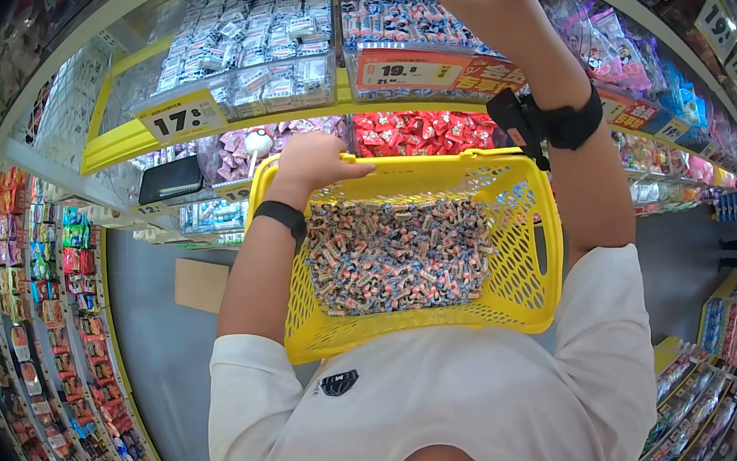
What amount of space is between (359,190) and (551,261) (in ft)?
1.18

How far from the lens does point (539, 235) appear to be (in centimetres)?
43.2

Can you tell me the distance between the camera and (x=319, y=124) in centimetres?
44.2

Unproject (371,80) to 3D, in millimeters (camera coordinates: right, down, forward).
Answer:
(2, -143, 239)

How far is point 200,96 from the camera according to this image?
0.677ft

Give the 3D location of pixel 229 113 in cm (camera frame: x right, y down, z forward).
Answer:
(-15.9, -13.2, 26.9)

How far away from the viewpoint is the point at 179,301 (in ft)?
4.25

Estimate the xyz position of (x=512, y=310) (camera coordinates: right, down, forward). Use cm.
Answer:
(27.7, 15.5, 47.4)

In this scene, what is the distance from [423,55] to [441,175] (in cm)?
26.2

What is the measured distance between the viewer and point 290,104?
0.906 ft

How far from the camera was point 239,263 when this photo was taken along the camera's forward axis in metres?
0.29

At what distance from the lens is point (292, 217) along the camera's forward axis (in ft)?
1.09

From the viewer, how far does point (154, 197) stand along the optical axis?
518 mm

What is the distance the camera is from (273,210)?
1.078 feet

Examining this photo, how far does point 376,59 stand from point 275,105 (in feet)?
0.42
